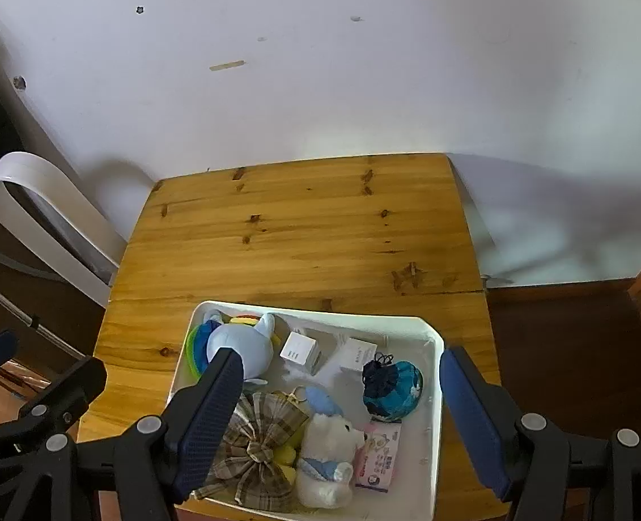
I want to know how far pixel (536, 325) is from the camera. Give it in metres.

1.051 metres

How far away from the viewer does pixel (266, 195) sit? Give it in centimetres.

65.7 centimetres

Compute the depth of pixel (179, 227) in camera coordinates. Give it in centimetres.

64.9 centimetres

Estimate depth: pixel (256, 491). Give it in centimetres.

31.3 centimetres

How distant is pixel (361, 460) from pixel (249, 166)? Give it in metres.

0.592 metres

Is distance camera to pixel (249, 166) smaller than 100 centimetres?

Yes

